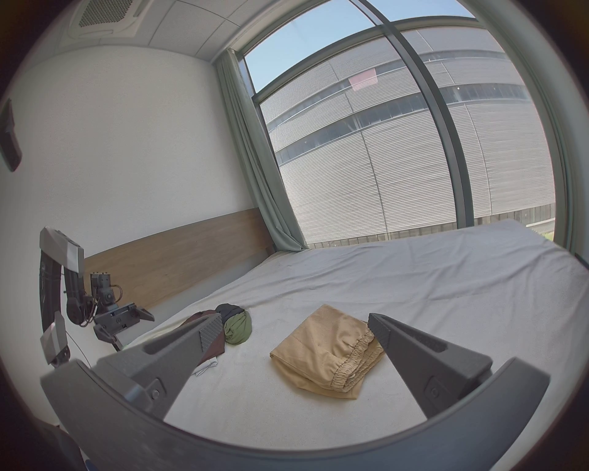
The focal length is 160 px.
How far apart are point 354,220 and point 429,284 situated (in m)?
0.83

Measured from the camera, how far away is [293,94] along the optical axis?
1.18 metres

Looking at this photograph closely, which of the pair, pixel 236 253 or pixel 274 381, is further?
pixel 236 253

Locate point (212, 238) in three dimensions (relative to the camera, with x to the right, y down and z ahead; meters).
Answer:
(-0.594, 0.016, 1.090)

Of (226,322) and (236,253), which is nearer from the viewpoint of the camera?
(226,322)

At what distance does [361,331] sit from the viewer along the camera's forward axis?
0.34 m

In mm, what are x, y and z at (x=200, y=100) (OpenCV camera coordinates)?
(-928, -1348, 1134)

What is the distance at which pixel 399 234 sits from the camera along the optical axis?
107.3 cm

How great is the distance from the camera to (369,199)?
44.32 inches

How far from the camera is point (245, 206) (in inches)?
55.98

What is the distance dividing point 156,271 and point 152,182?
580 mm

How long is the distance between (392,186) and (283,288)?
1028 millimetres

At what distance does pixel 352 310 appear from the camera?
1.597 feet

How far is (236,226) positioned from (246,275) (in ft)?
1.39

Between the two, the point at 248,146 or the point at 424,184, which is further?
the point at 248,146

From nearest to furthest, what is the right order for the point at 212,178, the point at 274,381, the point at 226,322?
the point at 274,381 < the point at 226,322 < the point at 212,178

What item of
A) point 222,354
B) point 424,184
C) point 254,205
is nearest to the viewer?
point 222,354

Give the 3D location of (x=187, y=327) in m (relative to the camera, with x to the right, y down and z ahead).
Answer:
(-0.052, 0.045, 0.063)

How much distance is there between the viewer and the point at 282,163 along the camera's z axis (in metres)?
1.41

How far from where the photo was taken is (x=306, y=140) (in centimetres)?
124.5

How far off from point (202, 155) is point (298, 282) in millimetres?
1258

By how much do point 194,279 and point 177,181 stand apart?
0.71 metres

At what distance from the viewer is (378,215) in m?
1.13
